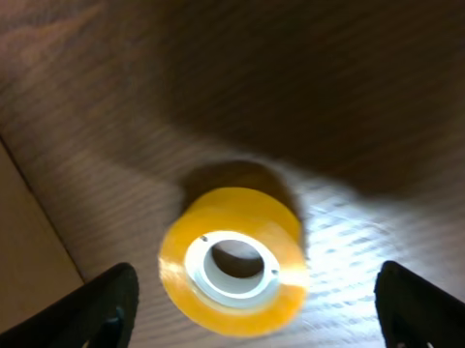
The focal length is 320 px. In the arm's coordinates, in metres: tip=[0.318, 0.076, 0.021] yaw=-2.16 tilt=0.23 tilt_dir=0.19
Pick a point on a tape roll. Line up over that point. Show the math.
Tape roll: pixel (243, 307)
Going straight down, the gripper lands at: (261, 255)
Offset right in the picture ~ -0.007 m
Offset up in the picture ~ -0.023 m
Picture right, in the arm's axes = (cos(yaw), sin(yaw)) = (cos(-2.16), sin(-2.16)) = (-0.556, -0.831)
Picture up, in the arm's axes = (-sin(yaw), cos(yaw)) = (0.831, -0.556)
Move = offset right * picture right + offset up * picture up = -0.007 * (-0.556, -0.831) + (-0.023) * (0.831, -0.556) = (-0.015, 0.019) m
New position = tip + move = (0.318, 0.076) + (-0.015, 0.019) = (0.303, 0.095) m
Distance to move = sqrt((-0.015)**2 + 0.019**2) = 0.024 m
Already lined up (within 0.02 m)? 0.024 >= 0.02, so no
